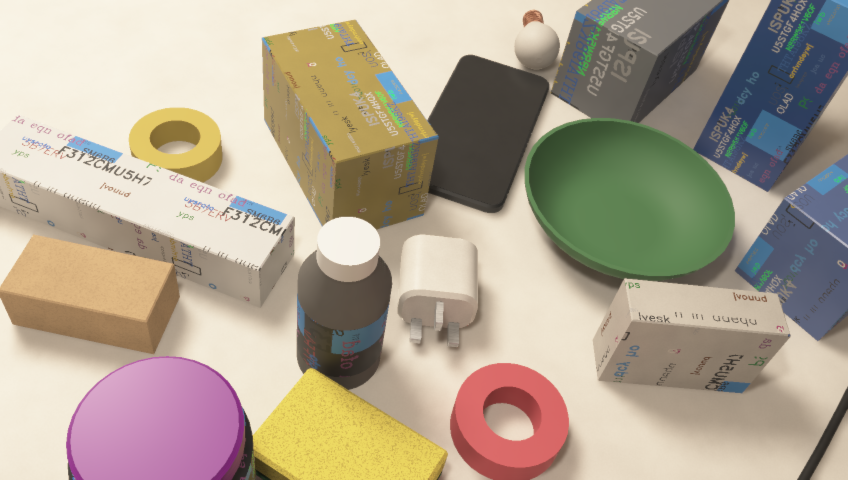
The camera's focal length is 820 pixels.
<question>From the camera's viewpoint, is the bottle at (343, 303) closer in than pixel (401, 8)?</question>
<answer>Yep</answer>
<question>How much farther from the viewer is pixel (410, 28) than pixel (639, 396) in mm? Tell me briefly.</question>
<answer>My estimate is 199 millimeters.</answer>
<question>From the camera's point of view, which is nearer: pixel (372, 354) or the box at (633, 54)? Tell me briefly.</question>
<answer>Pixel (372, 354) is closer to the camera.</answer>
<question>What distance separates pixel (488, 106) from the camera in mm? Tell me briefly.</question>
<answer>It's roughly 611 millimeters from the lens.</answer>
